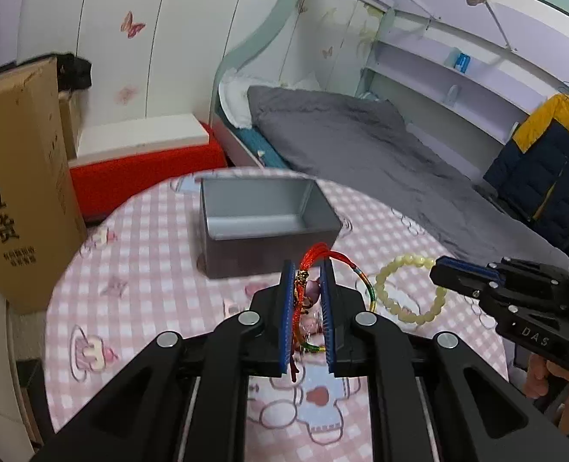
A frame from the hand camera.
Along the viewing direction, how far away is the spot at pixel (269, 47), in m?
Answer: 1.235 m
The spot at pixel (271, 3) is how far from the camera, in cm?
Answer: 103.1 cm
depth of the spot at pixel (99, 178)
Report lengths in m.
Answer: 0.900 m
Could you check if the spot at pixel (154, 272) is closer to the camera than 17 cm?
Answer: no
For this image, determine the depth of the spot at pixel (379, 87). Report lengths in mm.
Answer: 1724 mm
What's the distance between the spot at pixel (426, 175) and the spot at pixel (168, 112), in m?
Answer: 1.340 m
